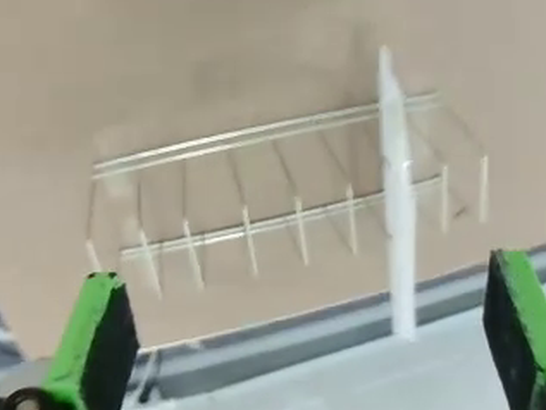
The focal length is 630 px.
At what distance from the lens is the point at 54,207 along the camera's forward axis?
1.715 feet

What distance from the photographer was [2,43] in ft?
1.470

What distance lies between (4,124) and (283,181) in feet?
0.793

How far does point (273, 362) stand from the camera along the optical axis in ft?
6.158

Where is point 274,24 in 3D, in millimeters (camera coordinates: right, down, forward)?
(0, -139, 472)

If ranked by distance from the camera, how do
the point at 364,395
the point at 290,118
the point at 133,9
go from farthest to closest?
the point at 364,395, the point at 290,118, the point at 133,9

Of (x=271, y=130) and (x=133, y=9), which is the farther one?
(x=271, y=130)

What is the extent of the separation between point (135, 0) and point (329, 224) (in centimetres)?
26.2

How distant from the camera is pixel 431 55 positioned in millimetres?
501

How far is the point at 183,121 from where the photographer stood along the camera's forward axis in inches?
19.75

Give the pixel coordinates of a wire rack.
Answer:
(291,198)

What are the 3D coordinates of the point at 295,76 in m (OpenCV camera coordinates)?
(0.017, -0.103, 0.495)

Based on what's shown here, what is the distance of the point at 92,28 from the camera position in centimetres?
45.3

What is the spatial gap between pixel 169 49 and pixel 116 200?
14.1 centimetres

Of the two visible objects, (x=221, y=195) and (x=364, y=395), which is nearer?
(x=221, y=195)

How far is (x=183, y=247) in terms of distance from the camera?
0.554m

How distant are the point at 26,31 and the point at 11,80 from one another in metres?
0.042

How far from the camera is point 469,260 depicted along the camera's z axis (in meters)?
0.617
